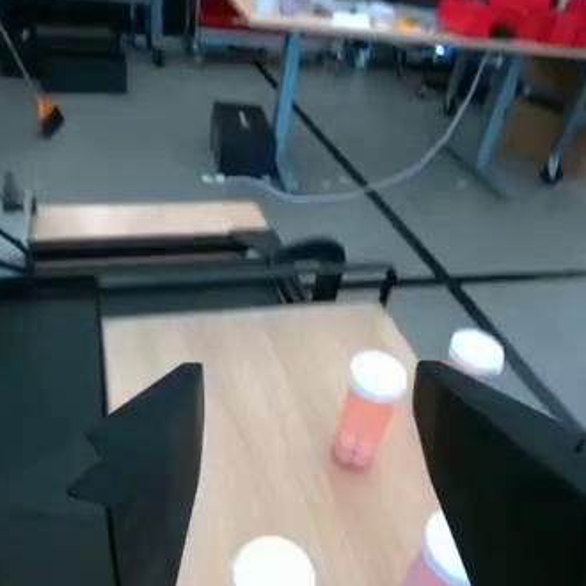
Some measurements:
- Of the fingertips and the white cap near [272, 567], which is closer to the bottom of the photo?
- the white cap near [272, 567]
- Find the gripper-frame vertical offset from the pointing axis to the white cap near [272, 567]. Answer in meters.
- down by 0.10 meters
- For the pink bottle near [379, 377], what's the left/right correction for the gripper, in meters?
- right by 0.05 meters
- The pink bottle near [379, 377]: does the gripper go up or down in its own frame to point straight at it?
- down
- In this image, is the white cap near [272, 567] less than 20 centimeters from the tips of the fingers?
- yes
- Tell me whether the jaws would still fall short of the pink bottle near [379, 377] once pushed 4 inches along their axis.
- yes
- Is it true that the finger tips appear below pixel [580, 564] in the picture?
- no
